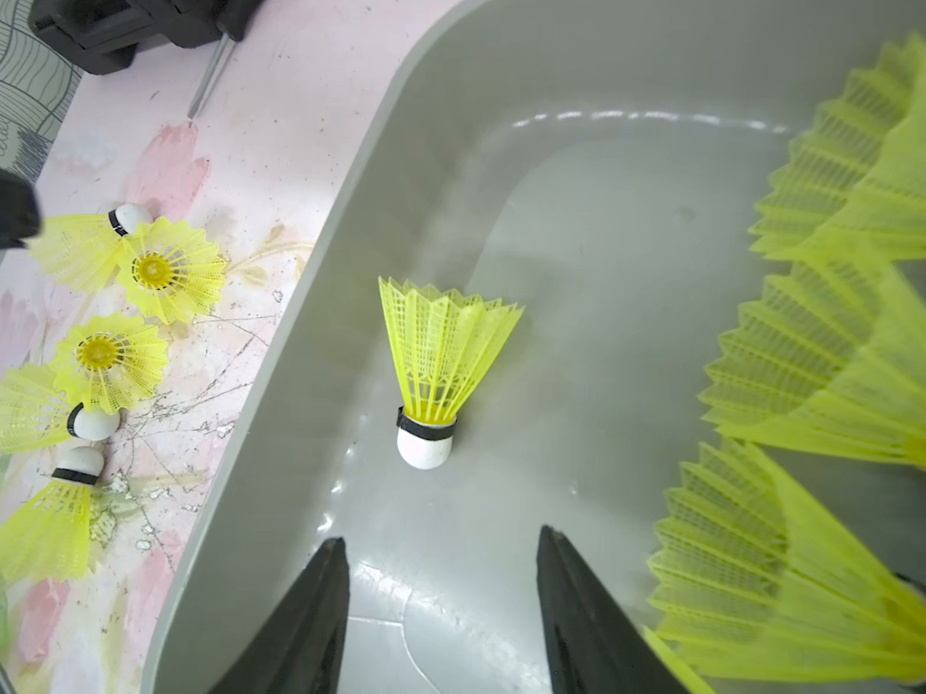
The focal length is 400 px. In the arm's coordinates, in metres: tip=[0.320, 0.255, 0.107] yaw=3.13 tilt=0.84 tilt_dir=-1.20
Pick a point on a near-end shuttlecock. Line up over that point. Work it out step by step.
Near-end shuttlecock: pixel (111, 358)
Spot straight below the gripper: (518, 515)
Gap right in the picture ≈ -0.315 m
Gap up in the picture ≈ 0.090 m
Picture right, in the arm's axes = (cos(yaw), sin(yaw)) = (cos(3.13), sin(3.13)) = (-1.000, 0.012)
Picture up, in the arm's axes = (-sin(yaw), cos(yaw)) = (-0.012, -1.000)
Move = gap right × picture right + gap up × picture up = -0.315 × (-1.000, 0.012) + 0.090 × (-0.012, -1.000) = (0.314, -0.094) m
Target = tip + move = (0.320, 0.255) + (0.314, -0.094) = (0.634, 0.161) m
Length of the move = √(0.314² + (-0.094)²) = 0.328 m
Lined up before moving (within 0.02 m)? 0.328 ≥ 0.02, so no
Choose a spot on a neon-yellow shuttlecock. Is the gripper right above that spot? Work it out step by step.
Neon-yellow shuttlecock: pixel (170, 276)
Spot straight below the gripper: (518, 515)
Gap right in the picture ≈ -0.242 m
Gap up in the picture ≈ 0.137 m
Picture right, in the arm's axes = (cos(yaw), sin(yaw)) = (cos(3.13), sin(3.13)) = (-1.000, 0.012)
Picture up, in the arm's axes = (-sin(yaw), cos(yaw)) = (-0.012, -1.000)
Move = gap right × picture right + gap up × picture up = -0.242 × (-1.000, 0.012) + 0.137 × (-0.012, -1.000) = (0.240, -0.140) m
Target = tip + move = (0.320, 0.255) + (0.240, -0.140) = (0.560, 0.115) m
Length of the move = √(0.240² + (-0.140)²) = 0.278 m
Lined up (within 0.02 m)? 0.278 ≥ 0.02, so no
